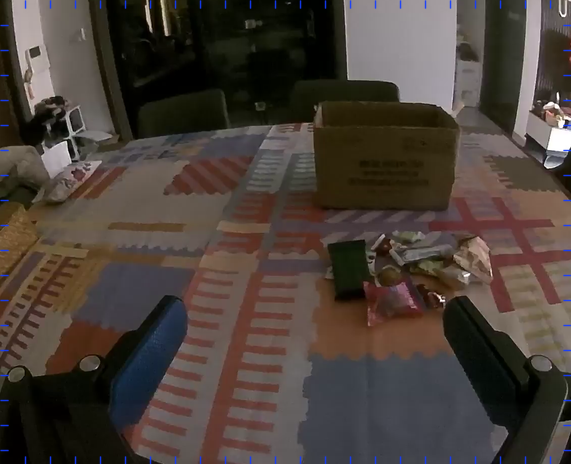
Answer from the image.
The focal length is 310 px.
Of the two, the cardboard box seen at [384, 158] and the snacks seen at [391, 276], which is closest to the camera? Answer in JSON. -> {"result": "snacks"}
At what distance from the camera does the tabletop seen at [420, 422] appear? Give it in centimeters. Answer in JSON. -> {"result_cm": 24.1}
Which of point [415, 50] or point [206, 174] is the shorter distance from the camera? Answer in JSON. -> {"result": "point [206, 174]"}
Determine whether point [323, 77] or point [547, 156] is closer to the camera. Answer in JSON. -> {"result": "point [323, 77]"}
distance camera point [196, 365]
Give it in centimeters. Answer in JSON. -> {"result_cm": 33.0}
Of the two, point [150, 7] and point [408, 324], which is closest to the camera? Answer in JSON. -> {"result": "point [408, 324]"}
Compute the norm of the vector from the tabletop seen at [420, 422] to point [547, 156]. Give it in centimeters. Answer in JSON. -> {"result_cm": 262.6}
